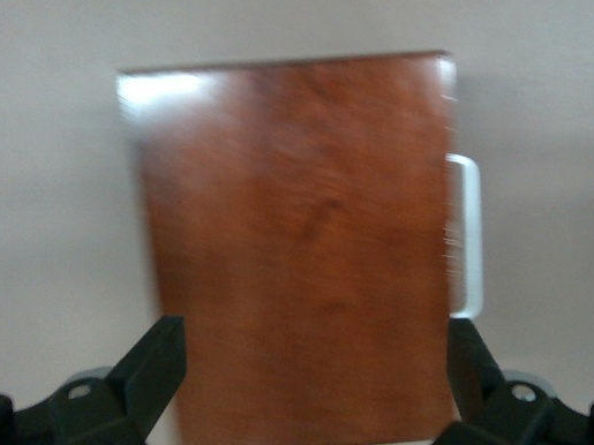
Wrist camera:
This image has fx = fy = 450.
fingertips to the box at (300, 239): 21cm.
